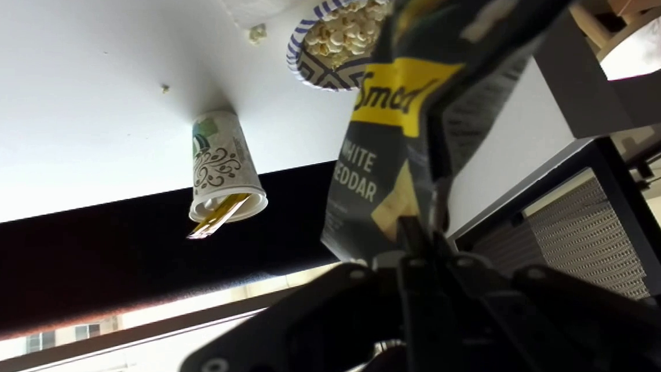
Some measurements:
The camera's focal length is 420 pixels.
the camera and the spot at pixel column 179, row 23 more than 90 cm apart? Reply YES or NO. NO
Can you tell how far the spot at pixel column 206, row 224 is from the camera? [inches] 21.1 in
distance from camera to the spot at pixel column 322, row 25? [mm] 419 mm
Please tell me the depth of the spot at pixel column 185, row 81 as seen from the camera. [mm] 468 mm
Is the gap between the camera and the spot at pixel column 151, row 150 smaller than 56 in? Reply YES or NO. YES
